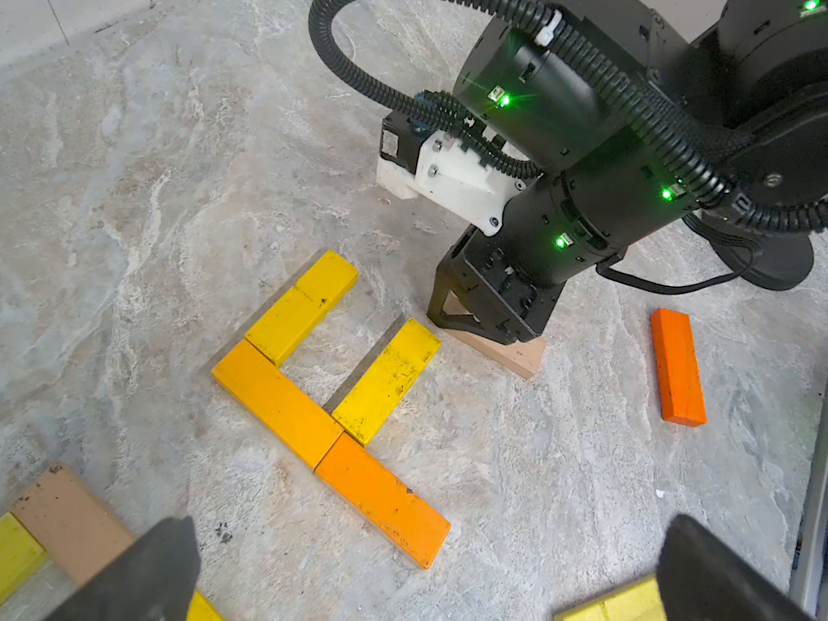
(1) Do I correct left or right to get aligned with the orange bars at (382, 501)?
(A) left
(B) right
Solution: A
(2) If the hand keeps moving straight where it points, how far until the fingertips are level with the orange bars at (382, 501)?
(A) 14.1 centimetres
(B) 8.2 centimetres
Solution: A
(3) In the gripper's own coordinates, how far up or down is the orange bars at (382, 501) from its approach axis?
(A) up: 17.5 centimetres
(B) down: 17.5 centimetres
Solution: B
